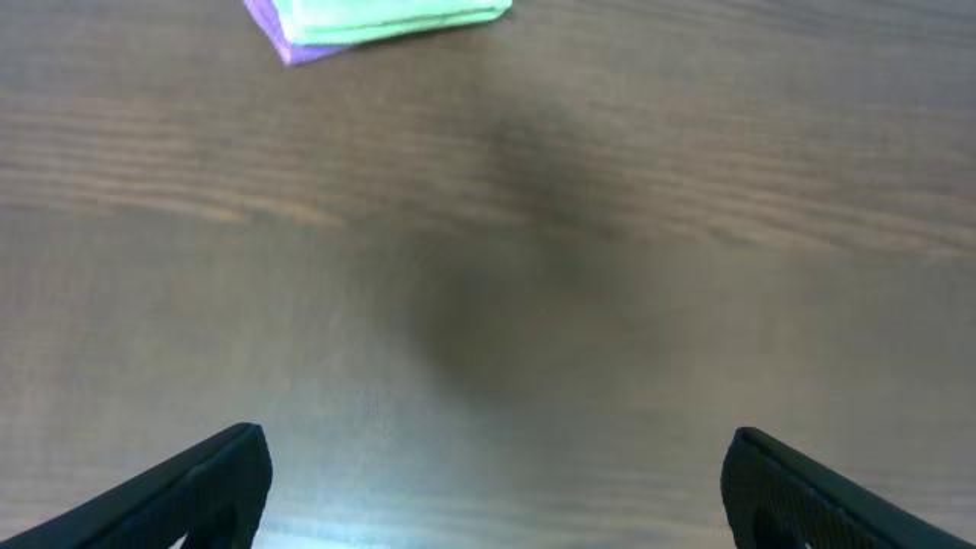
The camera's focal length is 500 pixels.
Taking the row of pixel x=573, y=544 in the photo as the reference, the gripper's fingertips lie above it.
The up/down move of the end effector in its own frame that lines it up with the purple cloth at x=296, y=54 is 60 mm up.
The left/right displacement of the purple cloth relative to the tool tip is 131 mm left.
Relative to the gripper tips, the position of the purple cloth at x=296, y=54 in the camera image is higher.
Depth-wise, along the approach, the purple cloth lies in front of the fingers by 291 mm.
